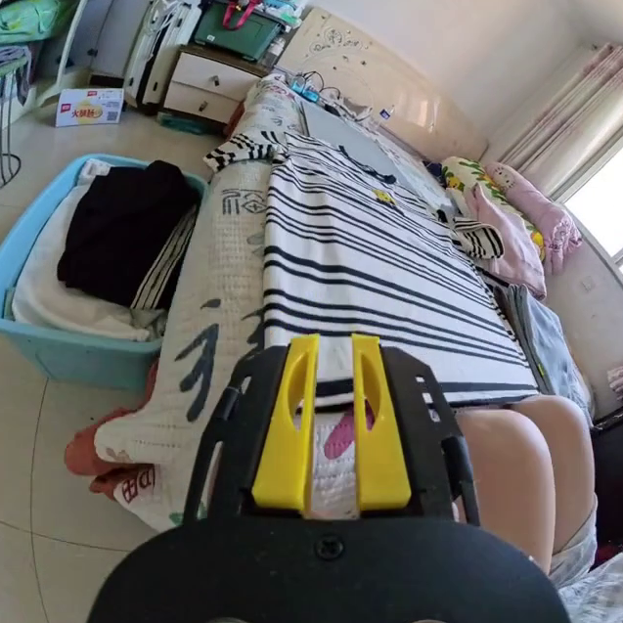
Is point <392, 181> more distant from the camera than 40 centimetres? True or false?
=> True.
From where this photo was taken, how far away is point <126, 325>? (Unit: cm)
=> 38.9 centimetres.
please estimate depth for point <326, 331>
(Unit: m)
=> 0.229 metres.
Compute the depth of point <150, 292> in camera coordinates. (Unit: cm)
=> 44.1 centimetres.
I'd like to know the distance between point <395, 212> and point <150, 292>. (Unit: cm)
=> 51.9 centimetres.
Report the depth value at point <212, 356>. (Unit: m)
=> 0.193 metres.
